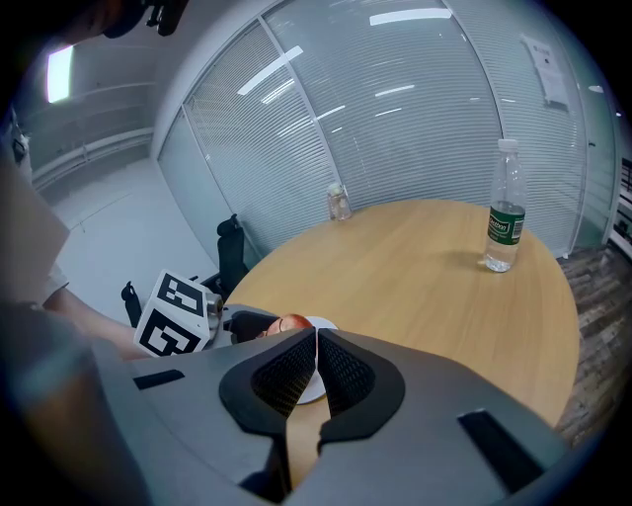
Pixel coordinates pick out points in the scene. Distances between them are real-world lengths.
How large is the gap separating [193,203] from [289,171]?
1407 millimetres

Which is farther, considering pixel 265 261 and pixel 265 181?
pixel 265 181

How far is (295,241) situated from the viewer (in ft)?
2.38

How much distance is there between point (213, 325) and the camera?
0.488 ft

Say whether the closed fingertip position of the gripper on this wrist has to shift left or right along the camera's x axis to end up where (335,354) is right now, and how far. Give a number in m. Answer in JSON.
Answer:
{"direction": "right", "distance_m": 0.018}

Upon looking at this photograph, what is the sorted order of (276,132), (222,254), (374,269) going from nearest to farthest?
1. (374,269)
2. (276,132)
3. (222,254)

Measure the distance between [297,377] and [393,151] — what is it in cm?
97.0

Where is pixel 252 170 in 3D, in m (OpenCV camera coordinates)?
(-0.490, -0.634, 1.004)

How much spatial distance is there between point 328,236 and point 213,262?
6.802 ft

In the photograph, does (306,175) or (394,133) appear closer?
(394,133)

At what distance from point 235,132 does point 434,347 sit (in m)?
1.48

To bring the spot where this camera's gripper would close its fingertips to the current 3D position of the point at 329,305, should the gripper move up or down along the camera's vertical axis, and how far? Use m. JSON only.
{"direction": "down", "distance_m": 0.054}

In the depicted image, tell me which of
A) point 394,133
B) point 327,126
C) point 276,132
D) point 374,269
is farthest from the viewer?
point 276,132

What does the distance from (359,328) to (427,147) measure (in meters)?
0.94

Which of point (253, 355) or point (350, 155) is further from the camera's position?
point (350, 155)

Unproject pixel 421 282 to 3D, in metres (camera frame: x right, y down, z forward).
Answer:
(0.198, 0.054, 0.247)

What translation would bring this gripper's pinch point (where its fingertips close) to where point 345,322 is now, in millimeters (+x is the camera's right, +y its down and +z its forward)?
(57, 68, 140)

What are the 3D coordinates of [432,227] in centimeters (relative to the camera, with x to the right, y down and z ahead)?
(34.1, -7.6, 37.4)

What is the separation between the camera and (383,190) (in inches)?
31.54

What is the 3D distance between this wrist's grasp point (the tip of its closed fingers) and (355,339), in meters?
0.04

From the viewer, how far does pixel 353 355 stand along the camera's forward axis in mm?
65

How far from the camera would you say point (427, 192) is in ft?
2.33

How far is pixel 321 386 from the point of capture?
160 mm

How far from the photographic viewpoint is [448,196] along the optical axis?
0.67 meters

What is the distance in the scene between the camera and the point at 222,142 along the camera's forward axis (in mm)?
936

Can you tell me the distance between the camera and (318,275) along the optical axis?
1.329 ft

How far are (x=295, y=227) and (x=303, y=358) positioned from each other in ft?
3.67
